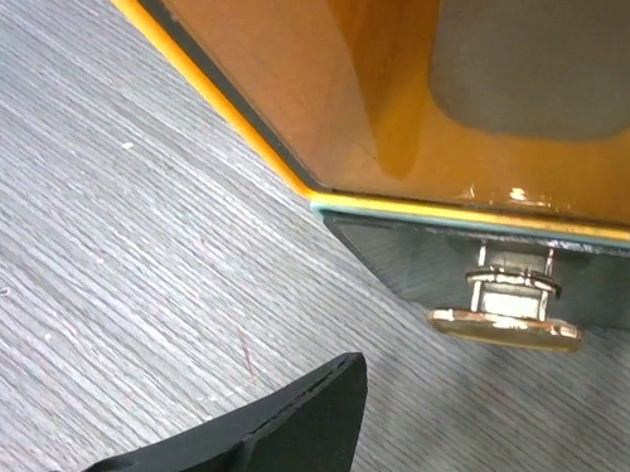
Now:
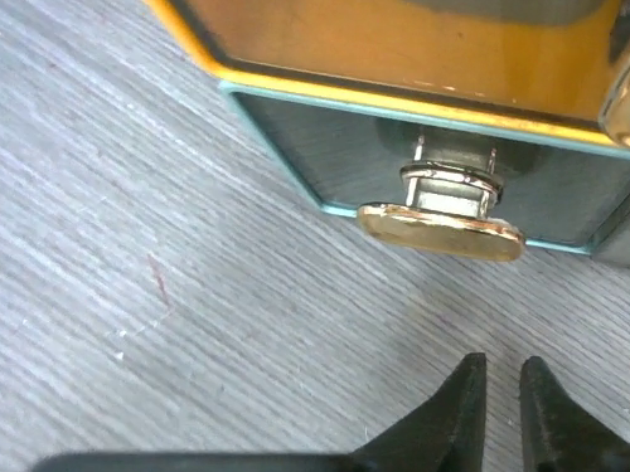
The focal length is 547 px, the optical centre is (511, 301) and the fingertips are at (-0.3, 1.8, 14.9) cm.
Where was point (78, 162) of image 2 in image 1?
[185, 248]
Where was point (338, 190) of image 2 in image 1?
[409, 290]
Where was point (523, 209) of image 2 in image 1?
[580, 300]
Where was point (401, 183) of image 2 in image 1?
[466, 284]
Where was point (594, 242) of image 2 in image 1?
out of view
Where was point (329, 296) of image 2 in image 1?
[391, 366]
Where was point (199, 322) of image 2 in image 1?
[276, 389]
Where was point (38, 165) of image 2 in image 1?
[154, 252]
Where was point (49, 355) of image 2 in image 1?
[153, 417]
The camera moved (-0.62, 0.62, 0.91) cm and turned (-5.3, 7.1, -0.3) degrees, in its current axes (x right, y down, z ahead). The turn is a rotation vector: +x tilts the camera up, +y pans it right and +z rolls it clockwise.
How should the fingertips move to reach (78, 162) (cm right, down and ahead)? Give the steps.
In image 1: (185, 248)
Lens distortion: too large to triangulate
Depth ≈ 16.4 cm
Right of the camera ≈ -13.2 cm
Down from the camera ≈ -4.2 cm
Offset = (right, down, depth) - fingertips = (-13.2, -4.2, 16.4) - (-0.3, 1.8, 14.9) = (-12.9, -6.0, 1.5) cm
Would closing now pinch that exact spot? no
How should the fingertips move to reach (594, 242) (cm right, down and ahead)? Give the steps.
In image 1: out of view, so can't triangulate
Depth ≈ 15.3 cm
Right of the camera = (x - centre x) * depth / focal length = (594 - 511) * 15.3 / 547 = 2.3 cm
Down from the camera = (y - centre y) * depth / focal length = (242 - 301) * 15.3 / 547 = -1.7 cm
Offset = (right, down, depth) - fingertips = (2.3, -1.7, 15.3) - (-0.3, 1.8, 14.9) = (2.6, -3.5, 0.4) cm
Would closing now pinch that exact spot? no
